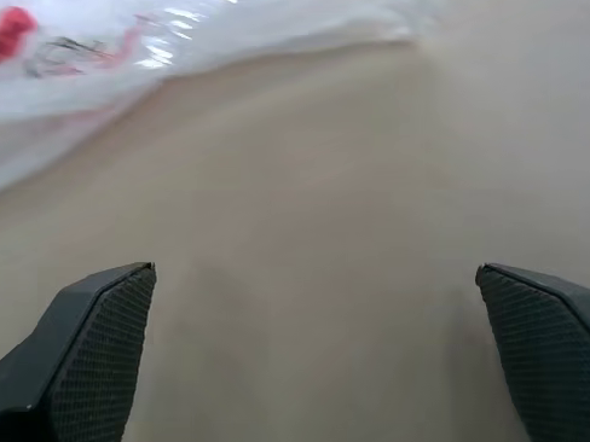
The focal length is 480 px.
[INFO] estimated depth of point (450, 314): 0.10 m
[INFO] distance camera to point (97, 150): 0.16 m
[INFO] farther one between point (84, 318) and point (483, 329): point (483, 329)
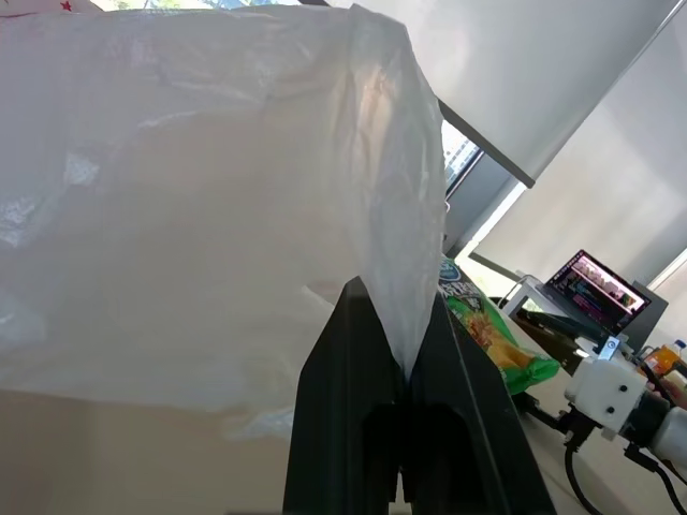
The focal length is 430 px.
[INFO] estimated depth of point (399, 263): 0.07 m
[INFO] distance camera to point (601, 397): 0.36 m
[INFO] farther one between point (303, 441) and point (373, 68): point (373, 68)
